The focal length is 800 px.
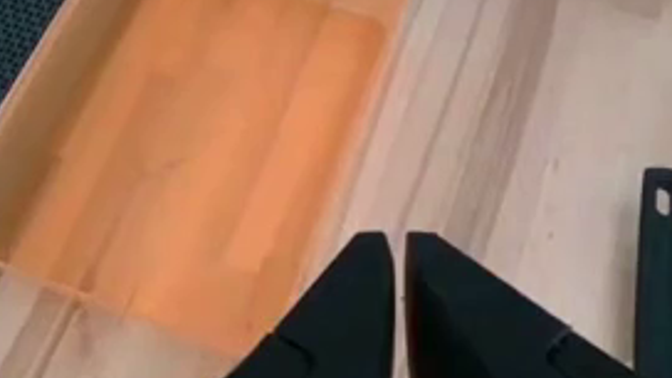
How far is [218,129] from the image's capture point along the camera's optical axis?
1.632 feet

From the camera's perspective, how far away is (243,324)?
17.79 inches

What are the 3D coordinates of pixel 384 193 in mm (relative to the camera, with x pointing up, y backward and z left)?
(-2, -481, -29)

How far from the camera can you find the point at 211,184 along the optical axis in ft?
1.587

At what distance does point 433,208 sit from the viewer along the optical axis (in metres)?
0.478

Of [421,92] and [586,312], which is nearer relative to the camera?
[586,312]

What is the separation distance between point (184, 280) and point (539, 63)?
0.263m

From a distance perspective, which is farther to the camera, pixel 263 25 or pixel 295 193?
pixel 263 25

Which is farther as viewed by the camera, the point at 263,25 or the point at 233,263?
the point at 263,25

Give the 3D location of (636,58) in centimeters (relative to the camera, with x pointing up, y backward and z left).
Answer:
(8.6, -51.8, -19.5)

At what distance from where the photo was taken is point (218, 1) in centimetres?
53.3

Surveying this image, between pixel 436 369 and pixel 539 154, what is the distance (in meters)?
0.423

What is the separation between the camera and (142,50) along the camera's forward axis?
518mm

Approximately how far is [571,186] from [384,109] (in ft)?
0.404

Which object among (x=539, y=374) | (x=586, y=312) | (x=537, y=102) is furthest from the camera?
(x=537, y=102)

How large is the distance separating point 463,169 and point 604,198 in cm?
8.5

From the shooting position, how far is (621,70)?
514 mm

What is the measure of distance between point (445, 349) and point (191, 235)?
40.3 centimetres

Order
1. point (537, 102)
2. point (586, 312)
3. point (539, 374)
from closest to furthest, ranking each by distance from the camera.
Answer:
point (539, 374) → point (586, 312) → point (537, 102)

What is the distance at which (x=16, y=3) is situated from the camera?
73.1 cm

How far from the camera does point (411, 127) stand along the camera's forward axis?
1.637ft

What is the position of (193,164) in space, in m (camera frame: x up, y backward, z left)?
(0.016, -0.488, 0.087)
